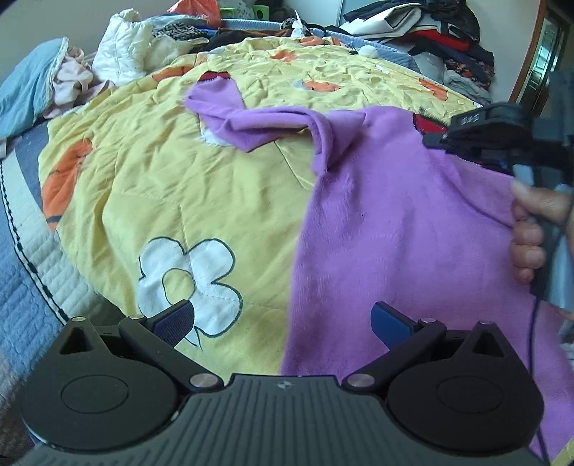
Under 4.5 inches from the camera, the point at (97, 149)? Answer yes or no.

No

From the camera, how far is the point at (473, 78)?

Roughly 128.0 centimeters

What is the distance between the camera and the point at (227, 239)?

Roughly 21.5 centimeters

